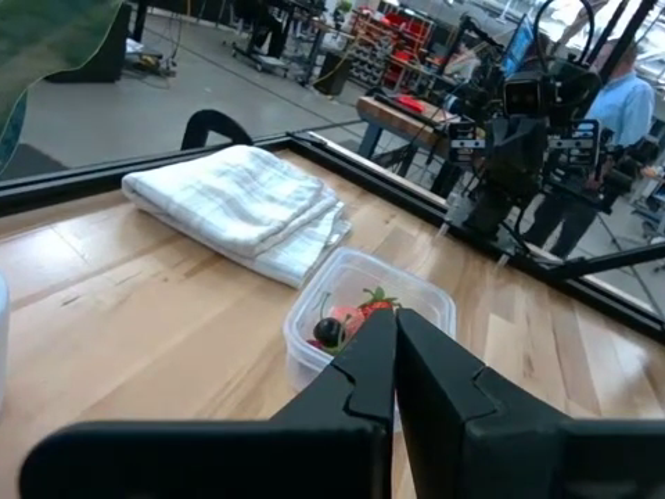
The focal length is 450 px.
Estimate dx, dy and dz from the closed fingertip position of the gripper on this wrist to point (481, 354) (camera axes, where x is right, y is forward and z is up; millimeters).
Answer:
(139, 350, -89)

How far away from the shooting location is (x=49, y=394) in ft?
0.852

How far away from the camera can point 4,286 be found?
0.219 meters

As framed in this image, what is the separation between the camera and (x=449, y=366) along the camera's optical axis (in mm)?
73

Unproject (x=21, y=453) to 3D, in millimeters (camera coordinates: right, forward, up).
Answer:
(-153, 228, -101)

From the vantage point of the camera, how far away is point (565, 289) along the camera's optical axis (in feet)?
2.326

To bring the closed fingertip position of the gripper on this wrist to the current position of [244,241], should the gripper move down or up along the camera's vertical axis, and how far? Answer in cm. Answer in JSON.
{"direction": "up", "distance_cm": 2.7}

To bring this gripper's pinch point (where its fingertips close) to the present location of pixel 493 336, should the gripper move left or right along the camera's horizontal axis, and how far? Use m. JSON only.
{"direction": "right", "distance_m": 0.168}

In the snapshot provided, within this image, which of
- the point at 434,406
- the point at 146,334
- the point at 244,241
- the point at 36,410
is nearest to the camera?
the point at 434,406

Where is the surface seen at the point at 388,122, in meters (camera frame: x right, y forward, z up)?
(0.213, 1.680, 0.476)

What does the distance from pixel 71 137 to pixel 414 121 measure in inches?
75.15

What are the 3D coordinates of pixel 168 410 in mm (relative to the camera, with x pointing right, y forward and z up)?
(-99, 276, -98)

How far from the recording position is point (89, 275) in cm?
35.4

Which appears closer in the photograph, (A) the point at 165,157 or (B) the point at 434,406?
(B) the point at 434,406

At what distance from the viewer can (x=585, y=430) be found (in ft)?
0.110

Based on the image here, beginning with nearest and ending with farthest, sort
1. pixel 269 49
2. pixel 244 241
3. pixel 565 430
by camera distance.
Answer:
pixel 565 430 < pixel 244 241 < pixel 269 49

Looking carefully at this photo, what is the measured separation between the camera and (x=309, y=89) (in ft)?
16.651

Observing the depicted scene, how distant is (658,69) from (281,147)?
15.987ft

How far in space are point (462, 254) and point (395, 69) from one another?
3977 millimetres

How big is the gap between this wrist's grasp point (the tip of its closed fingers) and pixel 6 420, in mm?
237

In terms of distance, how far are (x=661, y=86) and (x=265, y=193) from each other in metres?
5.016

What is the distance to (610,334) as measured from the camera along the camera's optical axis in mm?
630

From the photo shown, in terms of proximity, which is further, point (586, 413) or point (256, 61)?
point (256, 61)

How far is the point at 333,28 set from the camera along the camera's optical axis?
4.414 metres

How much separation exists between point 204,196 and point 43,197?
134 millimetres

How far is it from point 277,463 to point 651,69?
543.0 cm
